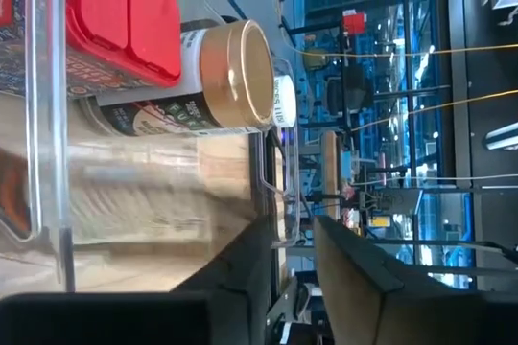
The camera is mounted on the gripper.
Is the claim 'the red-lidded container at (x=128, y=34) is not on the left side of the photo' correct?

No.

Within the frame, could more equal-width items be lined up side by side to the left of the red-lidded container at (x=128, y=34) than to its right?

No.

